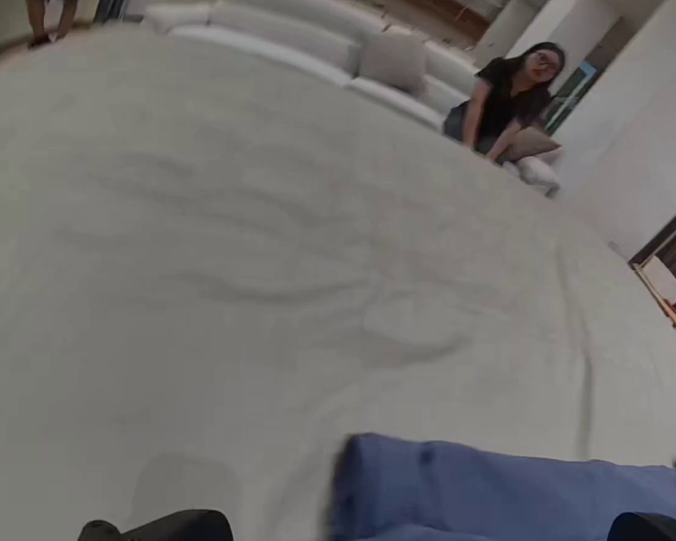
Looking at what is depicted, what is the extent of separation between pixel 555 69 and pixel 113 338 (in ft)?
6.35

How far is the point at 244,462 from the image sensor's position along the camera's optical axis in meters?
0.14

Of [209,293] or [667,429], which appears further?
[667,429]

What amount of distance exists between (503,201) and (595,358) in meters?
0.34

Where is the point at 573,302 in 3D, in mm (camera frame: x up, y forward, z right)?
(-31, 397, 314)

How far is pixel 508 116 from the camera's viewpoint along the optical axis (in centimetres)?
158.3

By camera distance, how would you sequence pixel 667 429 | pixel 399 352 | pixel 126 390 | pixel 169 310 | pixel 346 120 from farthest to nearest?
pixel 346 120
pixel 667 429
pixel 399 352
pixel 169 310
pixel 126 390

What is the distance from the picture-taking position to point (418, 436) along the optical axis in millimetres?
182

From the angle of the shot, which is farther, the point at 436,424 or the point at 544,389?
the point at 544,389

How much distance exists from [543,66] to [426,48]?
843 millimetres

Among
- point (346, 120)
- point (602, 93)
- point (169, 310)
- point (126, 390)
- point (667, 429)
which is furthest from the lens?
point (602, 93)

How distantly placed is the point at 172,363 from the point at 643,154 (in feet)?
7.60

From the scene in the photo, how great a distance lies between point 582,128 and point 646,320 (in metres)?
1.77

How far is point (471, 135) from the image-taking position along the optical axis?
1.64 metres

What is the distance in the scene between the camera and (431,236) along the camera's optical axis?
350 millimetres

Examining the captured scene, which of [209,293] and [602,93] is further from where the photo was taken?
[602,93]

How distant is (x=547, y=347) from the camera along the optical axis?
0.968 ft

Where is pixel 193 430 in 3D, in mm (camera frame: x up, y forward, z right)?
(-70, 147, -72)

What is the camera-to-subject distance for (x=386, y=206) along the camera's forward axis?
1.174 ft

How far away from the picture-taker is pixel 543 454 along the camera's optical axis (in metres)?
0.20

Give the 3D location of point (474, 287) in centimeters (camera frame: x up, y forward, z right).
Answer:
(-1.3, 31.6, 13.0)

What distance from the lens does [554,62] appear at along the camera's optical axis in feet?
4.28

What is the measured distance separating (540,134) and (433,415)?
7.198 ft
